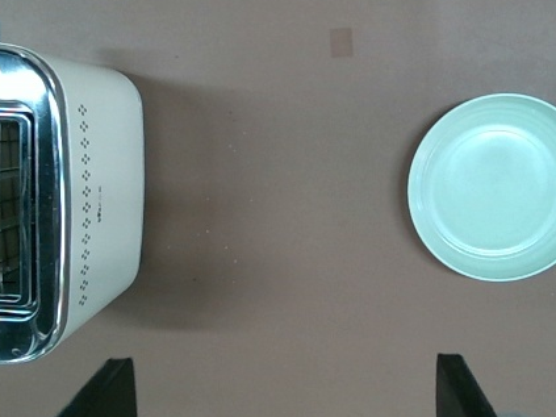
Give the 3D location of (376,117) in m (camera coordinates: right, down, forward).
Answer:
(0.106, -0.098, 0.537)

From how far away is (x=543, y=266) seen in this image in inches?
20.79

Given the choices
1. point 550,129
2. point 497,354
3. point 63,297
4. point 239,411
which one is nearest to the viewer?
point 63,297

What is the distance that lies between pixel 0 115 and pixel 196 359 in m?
0.343

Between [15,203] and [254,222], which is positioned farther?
[254,222]

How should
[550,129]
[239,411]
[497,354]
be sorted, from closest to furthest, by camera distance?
[550,129], [497,354], [239,411]

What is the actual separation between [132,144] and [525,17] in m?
0.427

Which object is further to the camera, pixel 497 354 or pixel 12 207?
pixel 497 354

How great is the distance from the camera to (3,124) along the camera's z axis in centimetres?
40.0

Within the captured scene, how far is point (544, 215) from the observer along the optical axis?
1.734ft

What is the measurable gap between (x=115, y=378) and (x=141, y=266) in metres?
0.461

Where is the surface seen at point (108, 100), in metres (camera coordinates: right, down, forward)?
(-0.152, -0.097, 0.466)

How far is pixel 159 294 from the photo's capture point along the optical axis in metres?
0.594

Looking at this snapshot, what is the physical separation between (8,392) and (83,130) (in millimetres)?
385

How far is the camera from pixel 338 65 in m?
0.532

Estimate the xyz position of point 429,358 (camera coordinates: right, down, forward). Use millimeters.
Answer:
(172, 170, 576)

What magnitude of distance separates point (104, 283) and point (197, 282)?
12.7 cm

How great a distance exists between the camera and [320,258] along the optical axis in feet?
1.867

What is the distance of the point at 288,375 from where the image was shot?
1.954 ft

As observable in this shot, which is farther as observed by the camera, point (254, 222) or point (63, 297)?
point (254, 222)

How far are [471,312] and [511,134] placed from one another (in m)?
0.202

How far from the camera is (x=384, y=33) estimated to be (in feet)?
1.711

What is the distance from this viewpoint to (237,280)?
583 mm
